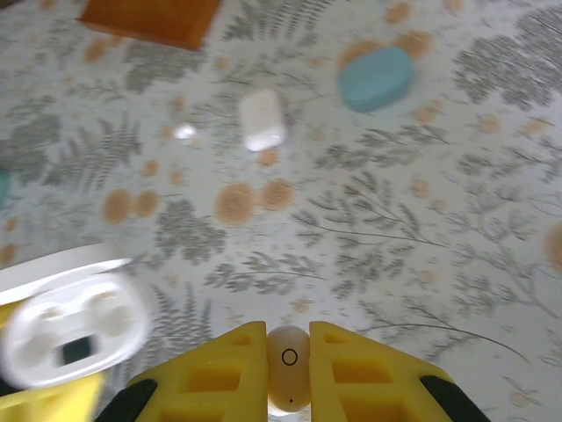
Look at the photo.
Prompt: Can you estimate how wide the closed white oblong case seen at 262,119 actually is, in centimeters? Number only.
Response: 4.1

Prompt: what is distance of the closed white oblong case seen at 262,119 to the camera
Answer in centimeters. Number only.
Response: 30.7

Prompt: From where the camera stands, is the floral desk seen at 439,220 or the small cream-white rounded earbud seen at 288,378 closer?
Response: small cream-white rounded earbud

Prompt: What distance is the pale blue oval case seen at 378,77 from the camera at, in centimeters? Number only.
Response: 27.3

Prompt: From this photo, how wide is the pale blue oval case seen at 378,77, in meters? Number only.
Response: 0.059

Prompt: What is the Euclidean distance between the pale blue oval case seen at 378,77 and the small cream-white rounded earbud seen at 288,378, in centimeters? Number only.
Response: 25.1

